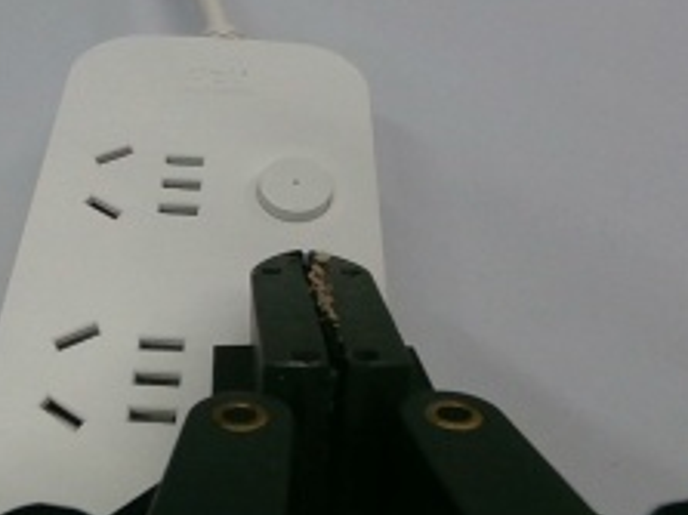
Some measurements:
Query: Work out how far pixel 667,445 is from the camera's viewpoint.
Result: 147 mm.
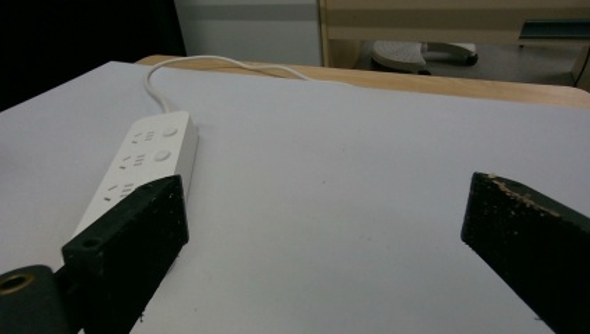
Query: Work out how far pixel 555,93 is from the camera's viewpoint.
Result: 384 mm.
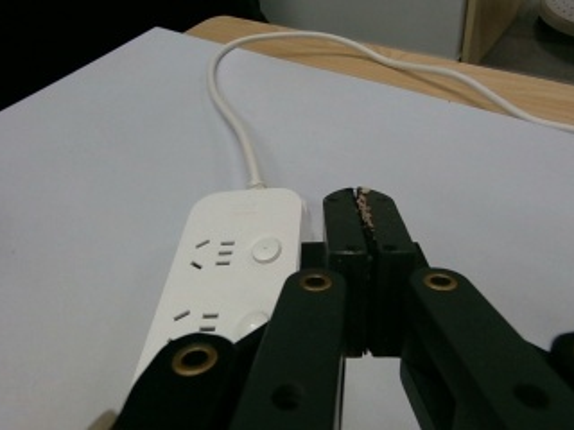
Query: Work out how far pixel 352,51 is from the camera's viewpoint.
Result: 432 mm.
